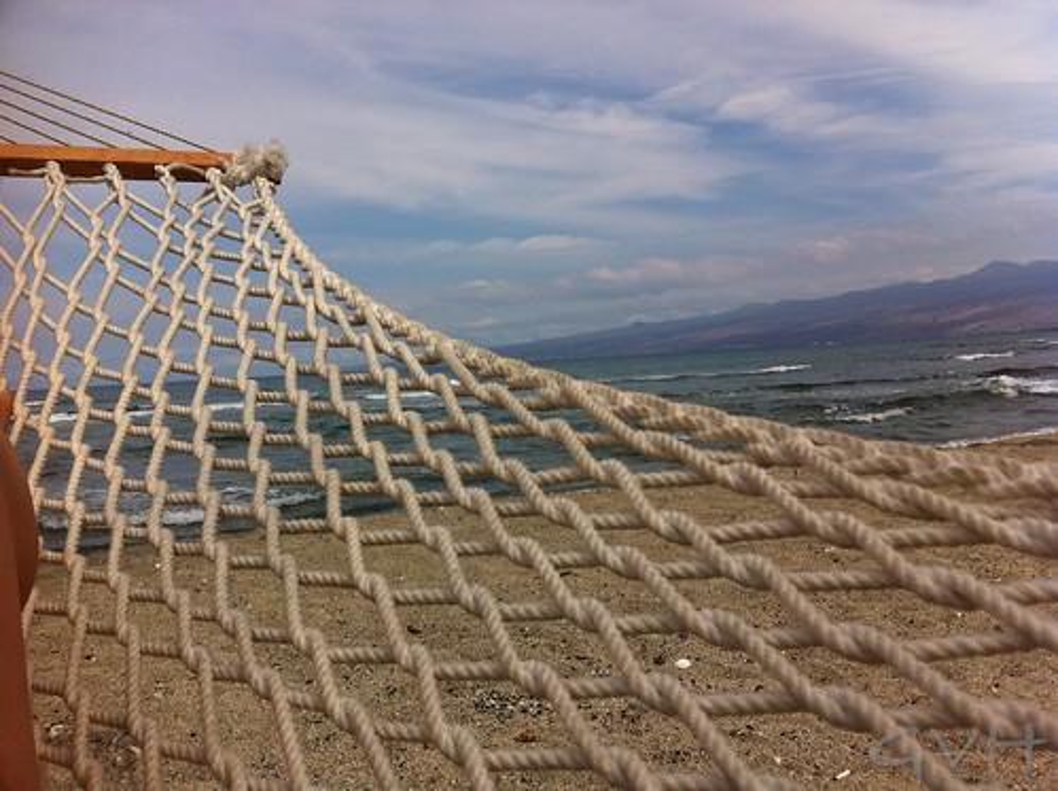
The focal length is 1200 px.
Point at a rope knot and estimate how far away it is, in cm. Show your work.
Pixel: (257, 164)
Edge pixels: (221, 179), (287, 155)
Span in the image = √((287 − 221)² + (179 − 155)²) = 70 px
Real span ≈ 11.0 cm
Distance from the camera = focal length × real span / span in the image = 1200 × 11.0 / 70 = 188.6 cm
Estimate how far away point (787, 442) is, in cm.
146.0
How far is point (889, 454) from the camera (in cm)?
144.0
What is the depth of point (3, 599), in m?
1.360
